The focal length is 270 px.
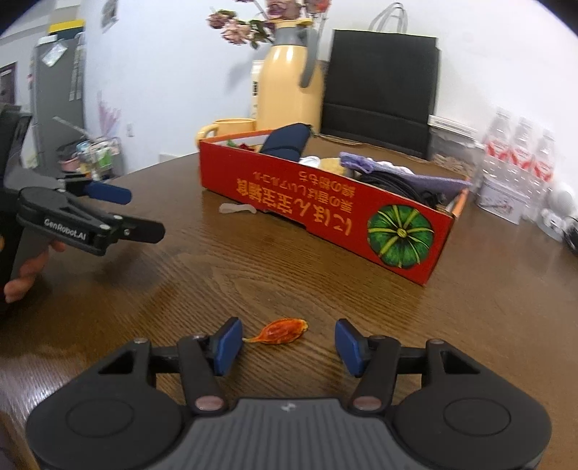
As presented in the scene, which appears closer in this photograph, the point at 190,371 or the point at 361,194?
the point at 190,371

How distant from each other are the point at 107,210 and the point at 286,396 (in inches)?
13.36

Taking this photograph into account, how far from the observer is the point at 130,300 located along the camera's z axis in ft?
0.60

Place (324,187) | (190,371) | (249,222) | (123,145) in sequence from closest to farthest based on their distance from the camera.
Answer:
(190,371), (324,187), (249,222), (123,145)

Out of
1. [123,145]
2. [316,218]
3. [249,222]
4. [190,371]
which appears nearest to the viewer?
[190,371]

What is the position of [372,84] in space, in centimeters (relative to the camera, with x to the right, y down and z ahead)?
(18.1, -38.3, 47.5)

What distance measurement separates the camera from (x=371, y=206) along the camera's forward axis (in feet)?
0.71

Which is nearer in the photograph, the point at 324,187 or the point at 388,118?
the point at 324,187

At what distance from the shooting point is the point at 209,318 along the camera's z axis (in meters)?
0.18

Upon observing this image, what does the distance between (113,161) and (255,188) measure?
1.73 meters

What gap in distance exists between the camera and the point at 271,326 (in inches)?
6.45

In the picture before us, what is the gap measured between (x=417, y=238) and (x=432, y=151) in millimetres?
388

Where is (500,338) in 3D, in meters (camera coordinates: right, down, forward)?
(0.177, 0.066, 0.168)

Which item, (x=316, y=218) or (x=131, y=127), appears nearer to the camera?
(x=316, y=218)

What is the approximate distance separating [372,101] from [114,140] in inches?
66.64

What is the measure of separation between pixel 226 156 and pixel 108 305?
8.58 inches

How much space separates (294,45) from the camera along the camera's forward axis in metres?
0.41

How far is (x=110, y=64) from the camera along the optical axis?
3.825ft

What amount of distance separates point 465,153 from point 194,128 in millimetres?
1009

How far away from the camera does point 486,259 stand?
272 millimetres

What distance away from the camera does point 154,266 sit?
220mm

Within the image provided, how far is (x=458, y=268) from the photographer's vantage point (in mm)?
251

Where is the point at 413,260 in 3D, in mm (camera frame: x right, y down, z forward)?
(106, -1, 213)
